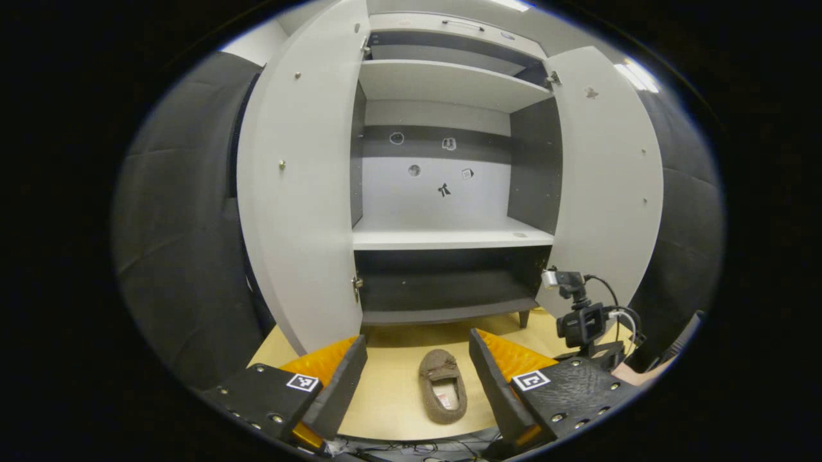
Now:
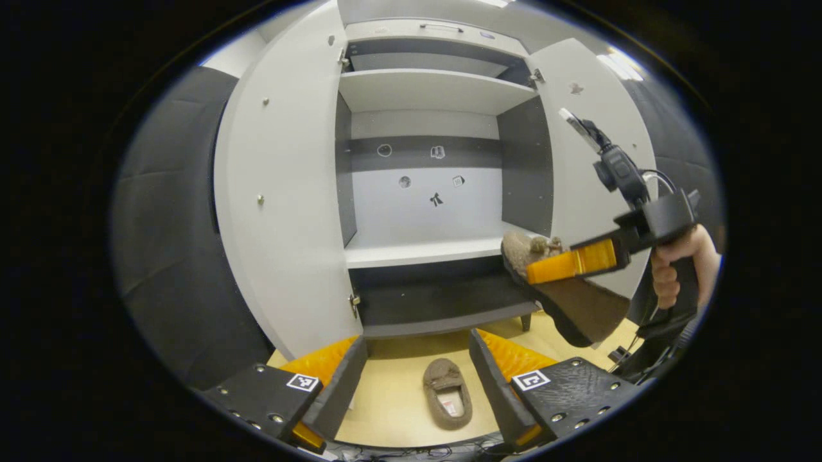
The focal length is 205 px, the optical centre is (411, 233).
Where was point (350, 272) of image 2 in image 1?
[356, 254]
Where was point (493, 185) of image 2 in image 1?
[501, 180]
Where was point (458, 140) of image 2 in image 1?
[470, 134]
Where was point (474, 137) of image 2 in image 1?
[486, 132]
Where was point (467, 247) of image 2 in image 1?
[473, 237]
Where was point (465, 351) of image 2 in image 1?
[463, 345]
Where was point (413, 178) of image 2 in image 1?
[423, 167]
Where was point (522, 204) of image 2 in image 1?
[528, 201]
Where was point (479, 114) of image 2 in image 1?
[493, 110]
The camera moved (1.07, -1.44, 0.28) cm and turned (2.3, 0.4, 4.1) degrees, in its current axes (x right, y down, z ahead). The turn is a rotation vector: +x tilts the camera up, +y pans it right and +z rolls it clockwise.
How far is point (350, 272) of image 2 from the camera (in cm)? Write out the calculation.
Match in image 1: (356, 254)
Lens distortion: small
With the camera's turn undone = (356, 254) rotated by (-2.3, -0.4, -4.1) degrees = (356, 266)
Shift in x = 356 - 350 = 6 px, too small to triangulate
Estimated depth ≈ 36.1 cm
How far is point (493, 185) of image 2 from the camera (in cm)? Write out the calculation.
Match in image 1: (501, 180)
Lens distortion: too large to triangulate
Estimated depth ≈ 56.0 cm
